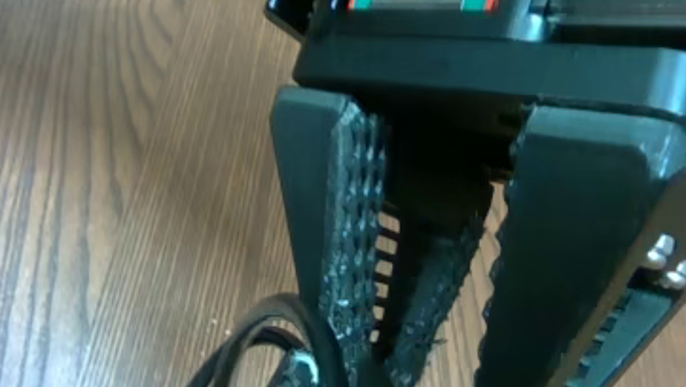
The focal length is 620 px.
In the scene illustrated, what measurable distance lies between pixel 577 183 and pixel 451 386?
38.1cm

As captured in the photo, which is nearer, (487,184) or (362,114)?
(362,114)

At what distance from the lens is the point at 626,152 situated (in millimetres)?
77

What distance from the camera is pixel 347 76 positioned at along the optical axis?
110 mm

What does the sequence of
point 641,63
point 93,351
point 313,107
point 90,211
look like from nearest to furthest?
1. point 641,63
2. point 313,107
3. point 93,351
4. point 90,211

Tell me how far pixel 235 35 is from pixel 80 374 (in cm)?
26.8

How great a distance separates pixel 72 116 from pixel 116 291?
4.74 inches

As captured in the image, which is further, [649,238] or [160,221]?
[160,221]

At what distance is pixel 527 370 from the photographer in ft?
0.298

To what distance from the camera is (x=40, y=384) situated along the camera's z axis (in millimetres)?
338

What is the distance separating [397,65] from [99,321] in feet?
1.026

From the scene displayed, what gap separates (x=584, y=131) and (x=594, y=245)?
1.5 centimetres

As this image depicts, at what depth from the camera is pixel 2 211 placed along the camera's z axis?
36.3 centimetres

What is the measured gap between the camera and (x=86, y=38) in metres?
0.429

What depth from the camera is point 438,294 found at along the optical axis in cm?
14.5

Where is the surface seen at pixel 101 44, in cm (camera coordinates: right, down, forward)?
(-17.1, -10.6, 43.1)

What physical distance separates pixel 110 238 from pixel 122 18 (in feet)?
0.557

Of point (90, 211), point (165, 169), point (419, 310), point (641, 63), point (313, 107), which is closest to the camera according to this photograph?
point (641, 63)

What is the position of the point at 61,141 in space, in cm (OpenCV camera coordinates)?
(-18.0, -3.4, 39.3)

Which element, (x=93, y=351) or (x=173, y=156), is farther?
(x=173, y=156)

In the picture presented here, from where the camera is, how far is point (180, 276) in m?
0.390

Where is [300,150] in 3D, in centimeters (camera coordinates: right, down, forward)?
(-0.8, -0.8, 11.5)

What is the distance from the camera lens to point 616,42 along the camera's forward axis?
9.0 cm
